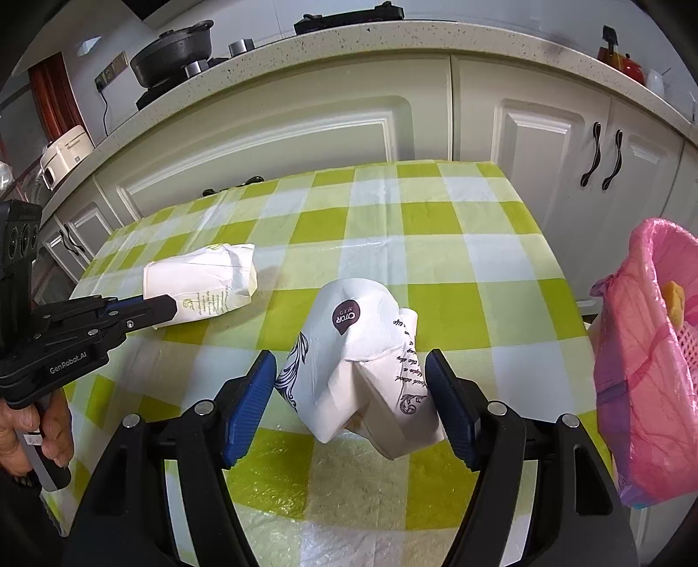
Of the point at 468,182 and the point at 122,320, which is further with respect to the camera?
the point at 468,182

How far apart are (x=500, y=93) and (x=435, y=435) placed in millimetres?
402

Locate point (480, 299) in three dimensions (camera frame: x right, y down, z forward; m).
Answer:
(0.098, 0.008, 0.186)

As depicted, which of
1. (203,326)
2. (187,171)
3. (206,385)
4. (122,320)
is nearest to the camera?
(122,320)

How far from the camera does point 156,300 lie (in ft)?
0.49

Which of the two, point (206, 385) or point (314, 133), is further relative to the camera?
point (314, 133)

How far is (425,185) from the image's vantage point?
0.29 meters

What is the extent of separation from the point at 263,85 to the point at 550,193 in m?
0.49

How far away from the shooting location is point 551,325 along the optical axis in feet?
0.52

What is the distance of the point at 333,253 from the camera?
0.799 feet

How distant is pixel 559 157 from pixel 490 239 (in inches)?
11.19

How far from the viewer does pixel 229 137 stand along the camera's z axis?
344 millimetres

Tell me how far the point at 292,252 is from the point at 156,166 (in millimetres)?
389

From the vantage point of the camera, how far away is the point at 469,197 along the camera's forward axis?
0.27 metres

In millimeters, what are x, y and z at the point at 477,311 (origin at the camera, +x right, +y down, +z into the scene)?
(93, 17, 180)

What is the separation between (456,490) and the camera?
0.359 feet

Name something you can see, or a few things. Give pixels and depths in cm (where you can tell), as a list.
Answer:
- yellow scrap (675, 300)
- cup (204, 279): 17.5 cm
- pink-lined bin (645, 371)

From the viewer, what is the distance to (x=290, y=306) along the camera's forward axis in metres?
0.21
